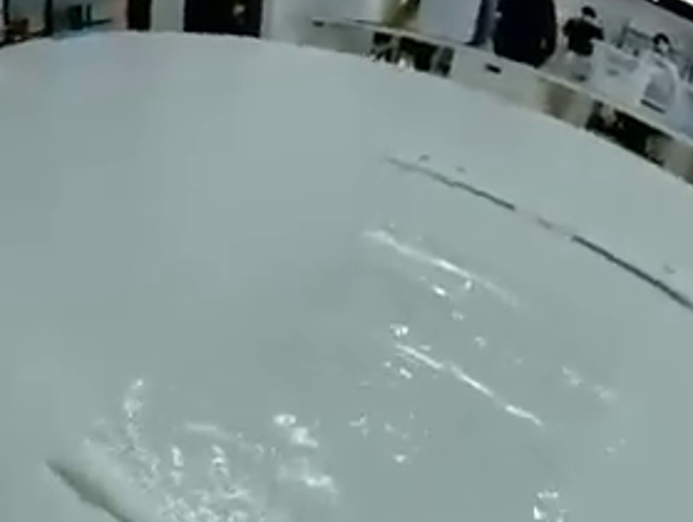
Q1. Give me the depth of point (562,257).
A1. roughly 14.2 inches

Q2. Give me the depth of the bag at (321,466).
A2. roughly 6.6 inches

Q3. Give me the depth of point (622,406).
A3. roughly 8.9 inches

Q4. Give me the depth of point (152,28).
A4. roughly 114.4 inches

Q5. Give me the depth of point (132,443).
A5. roughly 6.4 inches

